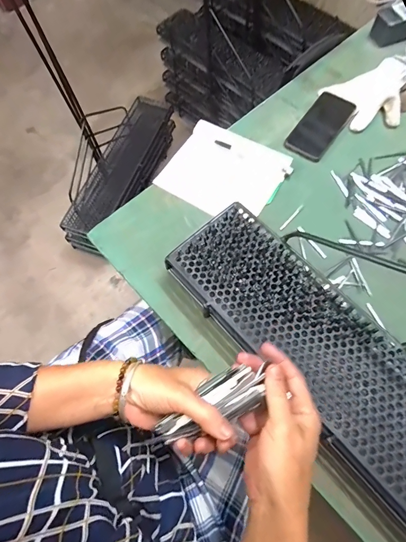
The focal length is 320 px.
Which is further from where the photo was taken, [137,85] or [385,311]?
[137,85]

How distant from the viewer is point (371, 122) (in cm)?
62.8

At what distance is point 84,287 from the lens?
1.167 m

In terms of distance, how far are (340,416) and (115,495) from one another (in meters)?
0.261

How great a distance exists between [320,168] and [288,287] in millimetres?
285

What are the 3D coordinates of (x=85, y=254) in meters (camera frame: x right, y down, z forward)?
(-0.446, -0.063, 1.197)

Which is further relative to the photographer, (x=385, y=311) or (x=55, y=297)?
(x=55, y=297)

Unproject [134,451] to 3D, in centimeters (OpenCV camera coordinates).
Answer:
(-8.1, 21.3, 37.3)

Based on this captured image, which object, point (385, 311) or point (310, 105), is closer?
point (385, 311)

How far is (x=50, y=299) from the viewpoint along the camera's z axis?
46.13 inches

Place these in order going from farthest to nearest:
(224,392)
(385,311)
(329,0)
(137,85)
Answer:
(137,85)
(329,0)
(385,311)
(224,392)

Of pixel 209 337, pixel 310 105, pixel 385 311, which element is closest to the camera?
pixel 209 337

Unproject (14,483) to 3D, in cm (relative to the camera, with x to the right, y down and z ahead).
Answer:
(-13.2, 14.9, 22.1)

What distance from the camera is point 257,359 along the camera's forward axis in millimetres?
326

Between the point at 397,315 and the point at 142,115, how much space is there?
1156 mm

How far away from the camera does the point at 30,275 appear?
122.8 cm

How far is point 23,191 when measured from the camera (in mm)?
1344

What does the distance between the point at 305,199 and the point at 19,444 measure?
1.703 ft

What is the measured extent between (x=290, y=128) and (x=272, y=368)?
499 mm

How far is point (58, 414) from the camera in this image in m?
0.305

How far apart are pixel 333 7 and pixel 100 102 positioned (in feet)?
3.993

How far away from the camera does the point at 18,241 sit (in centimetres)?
129.6

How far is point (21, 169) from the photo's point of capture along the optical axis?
138.9cm
